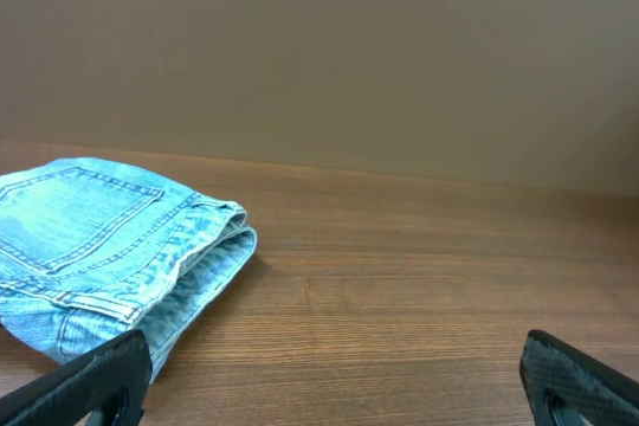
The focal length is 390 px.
Q1. How far forward of the tool tip is the denim at (103, 250), along the tool axis? [centimeters] No need to be exact. Digits only.
A1. 20

Q2. To center the gripper on the denim at (103, 250), go left or right?
A2. left

